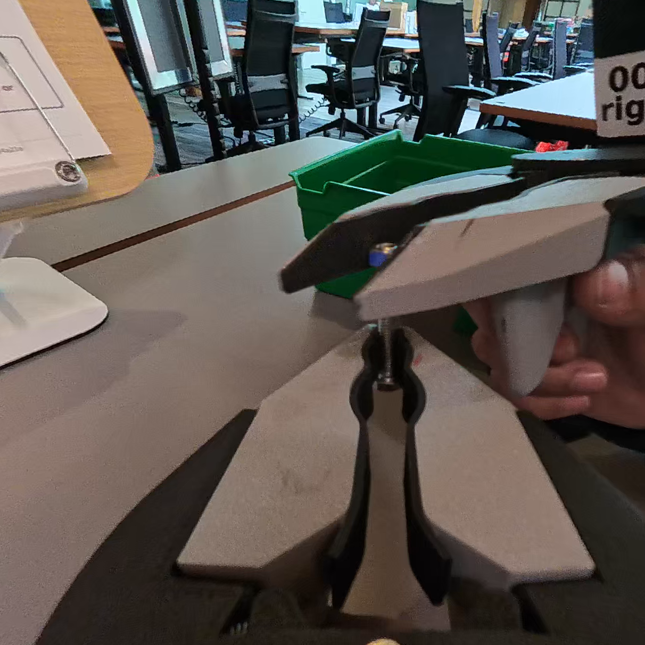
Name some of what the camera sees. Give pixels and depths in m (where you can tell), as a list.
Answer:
- green bin [375,173]: 0.467 m
- steel bolt [384,344]: 0.124 m
- nut [380,253]
- grey table [127,410]: 0.286 m
- white stand [16,317]: 0.374 m

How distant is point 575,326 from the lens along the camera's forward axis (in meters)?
0.160

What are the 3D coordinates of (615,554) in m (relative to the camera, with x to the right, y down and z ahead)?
(0.045, 0.036, 0.056)

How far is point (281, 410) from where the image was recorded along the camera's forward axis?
0.316ft

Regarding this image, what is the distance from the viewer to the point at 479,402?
9.2 centimetres

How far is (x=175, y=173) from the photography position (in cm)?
70.4

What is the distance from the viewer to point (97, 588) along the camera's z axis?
0.208 ft

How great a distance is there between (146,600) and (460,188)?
0.143 meters

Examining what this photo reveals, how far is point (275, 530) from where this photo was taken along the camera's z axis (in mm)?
68

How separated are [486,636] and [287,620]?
1.02 inches

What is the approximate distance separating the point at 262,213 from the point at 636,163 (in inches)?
18.93

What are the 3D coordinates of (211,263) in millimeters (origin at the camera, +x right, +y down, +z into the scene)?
(-103, -53, 456)

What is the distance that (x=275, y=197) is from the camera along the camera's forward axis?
62.1 centimetres

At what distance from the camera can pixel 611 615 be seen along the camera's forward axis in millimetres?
49

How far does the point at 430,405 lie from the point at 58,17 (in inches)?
13.97
